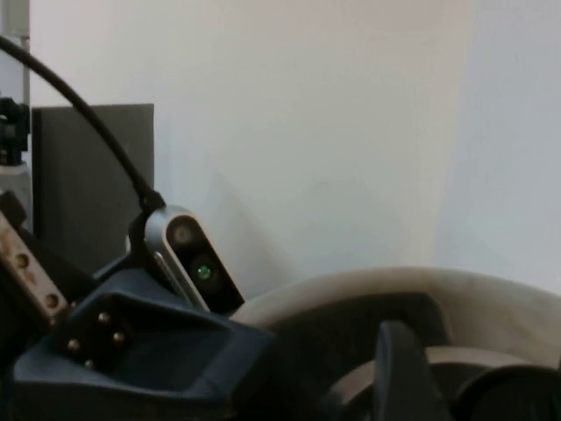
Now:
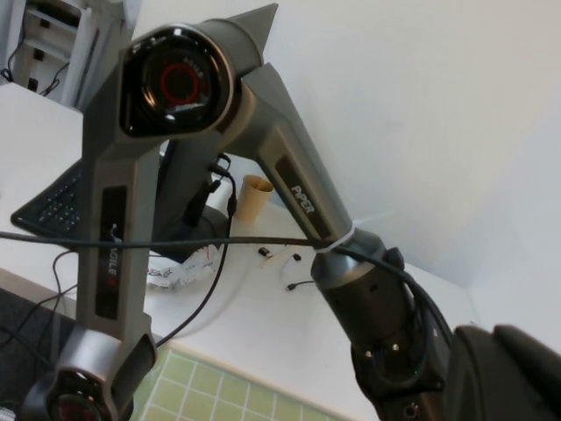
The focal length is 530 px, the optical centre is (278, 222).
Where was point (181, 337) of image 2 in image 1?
out of view
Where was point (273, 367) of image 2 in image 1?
out of view
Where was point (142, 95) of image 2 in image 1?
moved
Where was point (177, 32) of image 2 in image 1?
moved
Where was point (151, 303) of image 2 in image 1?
out of view
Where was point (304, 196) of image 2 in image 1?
moved
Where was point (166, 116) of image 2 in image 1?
moved
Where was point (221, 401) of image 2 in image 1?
out of view
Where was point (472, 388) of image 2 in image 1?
on the gripper
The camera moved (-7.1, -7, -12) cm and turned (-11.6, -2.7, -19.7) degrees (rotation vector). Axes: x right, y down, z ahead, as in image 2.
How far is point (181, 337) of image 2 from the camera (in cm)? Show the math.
Match in image 1: out of view, so can't triangulate
Estimated depth ≈ 79.0 cm
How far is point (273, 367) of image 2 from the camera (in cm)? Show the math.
Match in image 1: out of view, so can't triangulate
Estimated depth ≈ 81.5 cm
